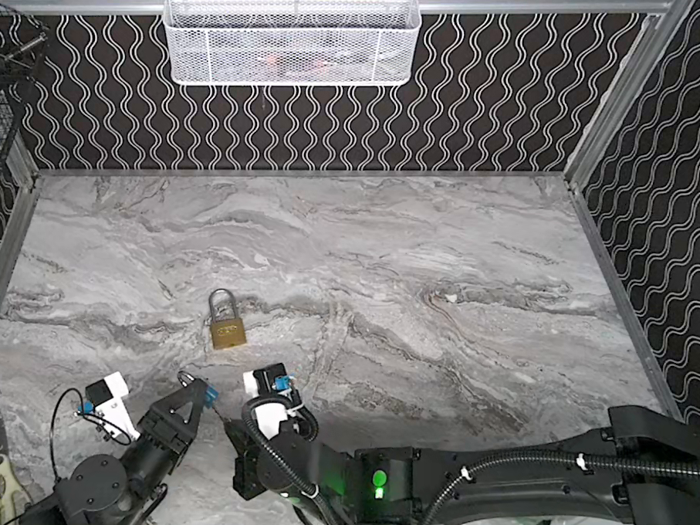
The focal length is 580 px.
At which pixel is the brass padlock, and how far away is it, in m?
(224, 331), 0.982 m
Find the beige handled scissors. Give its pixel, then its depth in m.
(5, 498), 0.823 m
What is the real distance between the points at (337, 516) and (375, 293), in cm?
53.9
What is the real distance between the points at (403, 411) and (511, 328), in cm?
25.4
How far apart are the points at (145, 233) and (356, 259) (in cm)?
41.3
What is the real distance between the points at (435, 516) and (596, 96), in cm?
93.4
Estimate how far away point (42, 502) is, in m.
0.648
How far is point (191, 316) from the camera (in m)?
1.012
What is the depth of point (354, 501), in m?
0.570
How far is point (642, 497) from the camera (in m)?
0.424
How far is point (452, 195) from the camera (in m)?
1.199
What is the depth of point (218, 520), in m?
0.810
